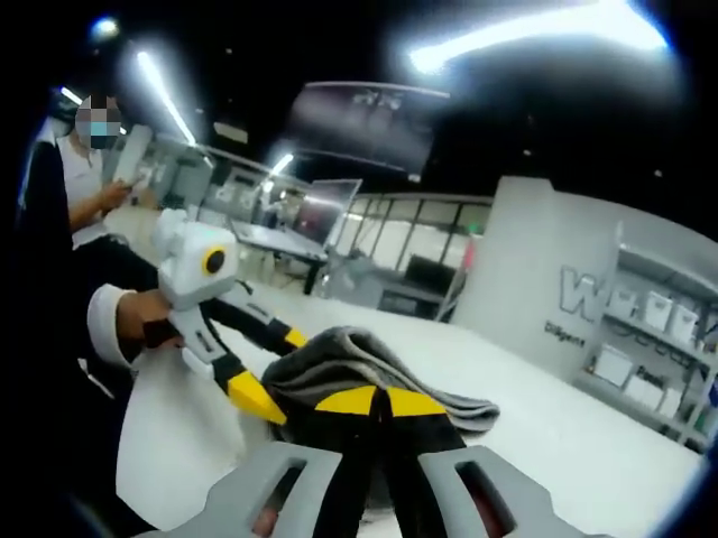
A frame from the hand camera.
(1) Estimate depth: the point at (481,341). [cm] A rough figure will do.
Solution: 101
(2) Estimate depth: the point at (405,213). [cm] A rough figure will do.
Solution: 484
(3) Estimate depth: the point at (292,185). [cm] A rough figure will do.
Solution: 496
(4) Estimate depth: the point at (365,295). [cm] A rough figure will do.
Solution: 245
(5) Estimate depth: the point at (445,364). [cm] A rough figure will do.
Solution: 55
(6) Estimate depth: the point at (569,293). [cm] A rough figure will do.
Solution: 203
